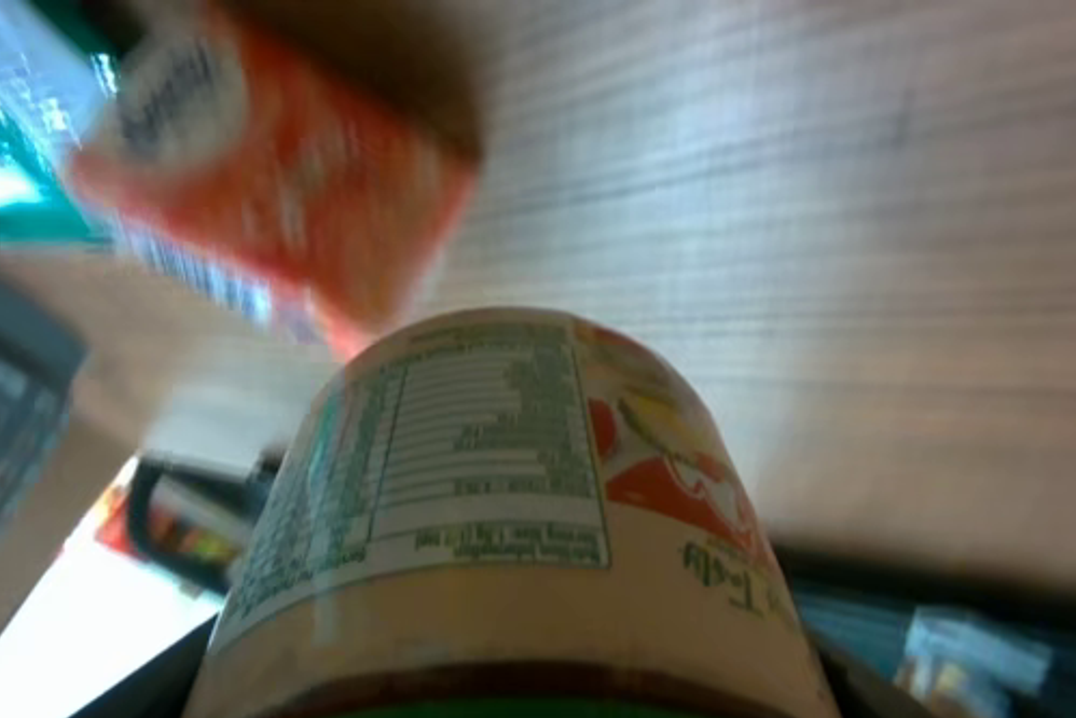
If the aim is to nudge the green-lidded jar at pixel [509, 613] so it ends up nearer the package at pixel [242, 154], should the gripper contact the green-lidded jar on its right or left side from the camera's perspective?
Right
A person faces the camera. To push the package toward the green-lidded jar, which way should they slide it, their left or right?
Left
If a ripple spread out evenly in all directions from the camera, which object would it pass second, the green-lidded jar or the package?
The package
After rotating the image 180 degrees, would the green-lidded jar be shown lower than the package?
No
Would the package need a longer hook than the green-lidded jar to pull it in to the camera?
Yes
